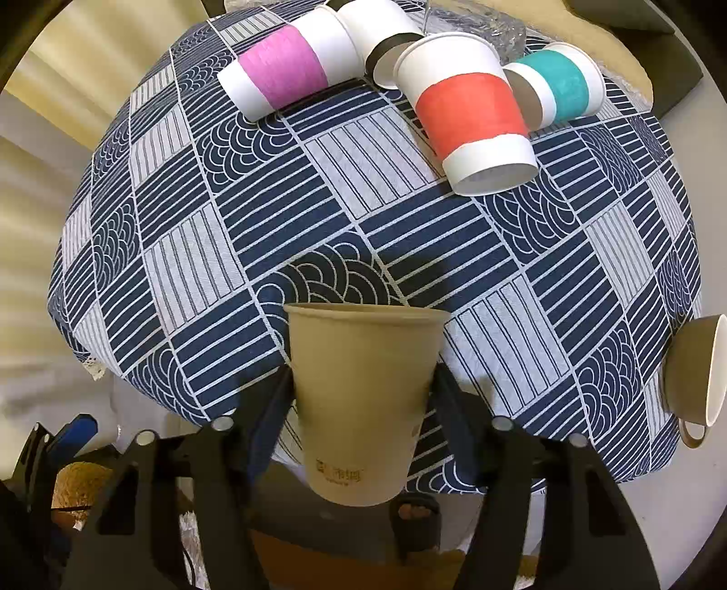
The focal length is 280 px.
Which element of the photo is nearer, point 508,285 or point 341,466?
point 341,466

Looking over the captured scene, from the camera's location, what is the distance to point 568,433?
0.447ft

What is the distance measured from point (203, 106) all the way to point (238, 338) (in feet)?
0.724

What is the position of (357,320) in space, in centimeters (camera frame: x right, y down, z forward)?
(-0.1, 0.6, 8.5)

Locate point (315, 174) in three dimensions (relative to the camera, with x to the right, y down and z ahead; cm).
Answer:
(-2.9, -8.3, 16.8)

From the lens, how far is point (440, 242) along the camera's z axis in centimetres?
15.8

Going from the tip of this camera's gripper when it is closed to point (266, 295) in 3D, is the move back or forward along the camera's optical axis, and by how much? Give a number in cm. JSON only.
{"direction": "forward", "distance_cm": 3.1}

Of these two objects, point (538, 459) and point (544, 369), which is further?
point (544, 369)

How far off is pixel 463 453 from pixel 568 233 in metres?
0.171

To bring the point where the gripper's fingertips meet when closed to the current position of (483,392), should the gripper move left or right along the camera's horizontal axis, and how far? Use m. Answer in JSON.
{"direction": "right", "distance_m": 0.071}

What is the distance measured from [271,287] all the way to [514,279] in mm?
148

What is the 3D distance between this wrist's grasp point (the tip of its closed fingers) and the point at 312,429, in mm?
38

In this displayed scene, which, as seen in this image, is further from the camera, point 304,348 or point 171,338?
point 171,338

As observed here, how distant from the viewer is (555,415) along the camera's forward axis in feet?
0.455

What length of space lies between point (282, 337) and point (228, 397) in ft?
0.180

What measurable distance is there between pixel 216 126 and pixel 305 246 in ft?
0.484

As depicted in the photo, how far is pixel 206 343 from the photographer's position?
0.520 feet

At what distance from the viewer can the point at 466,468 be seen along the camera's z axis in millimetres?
67

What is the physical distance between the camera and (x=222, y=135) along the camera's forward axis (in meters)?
0.178

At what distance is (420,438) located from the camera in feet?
0.478

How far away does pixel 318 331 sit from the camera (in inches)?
3.53

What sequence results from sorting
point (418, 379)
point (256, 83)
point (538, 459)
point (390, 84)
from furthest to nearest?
point (390, 84) > point (256, 83) > point (418, 379) > point (538, 459)

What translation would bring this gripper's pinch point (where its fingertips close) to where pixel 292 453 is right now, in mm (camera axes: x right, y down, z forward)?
(-43, 58, 21)

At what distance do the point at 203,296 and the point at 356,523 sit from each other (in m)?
0.710

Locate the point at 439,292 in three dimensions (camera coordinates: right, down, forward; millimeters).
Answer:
(45, -5, 155)

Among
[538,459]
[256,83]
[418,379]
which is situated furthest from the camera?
[256,83]

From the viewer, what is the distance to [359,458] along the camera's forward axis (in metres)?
0.093
